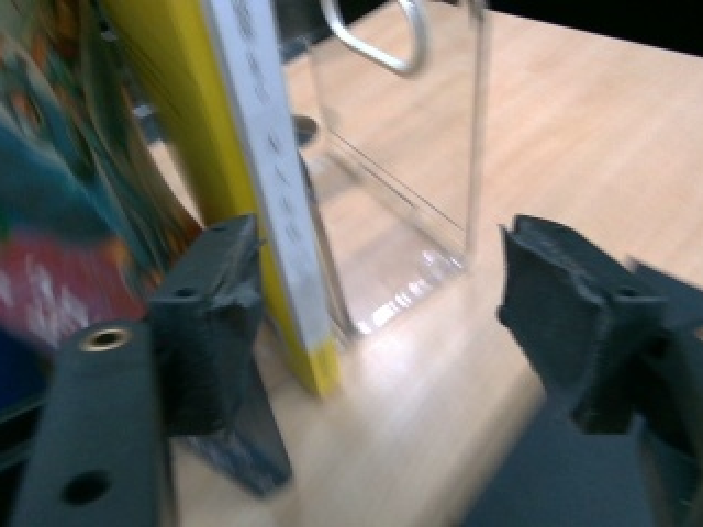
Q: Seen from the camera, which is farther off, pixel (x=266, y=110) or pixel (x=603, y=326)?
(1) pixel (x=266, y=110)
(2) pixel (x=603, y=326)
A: 1
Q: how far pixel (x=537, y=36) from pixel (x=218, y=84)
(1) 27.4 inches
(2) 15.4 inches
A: 2
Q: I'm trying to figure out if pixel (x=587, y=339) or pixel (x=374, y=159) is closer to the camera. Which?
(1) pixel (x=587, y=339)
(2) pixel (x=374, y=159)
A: 1
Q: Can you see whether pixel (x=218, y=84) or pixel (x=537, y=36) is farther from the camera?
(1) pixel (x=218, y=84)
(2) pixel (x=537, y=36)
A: 2
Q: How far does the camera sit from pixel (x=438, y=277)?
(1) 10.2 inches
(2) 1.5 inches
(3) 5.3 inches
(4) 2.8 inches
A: 1
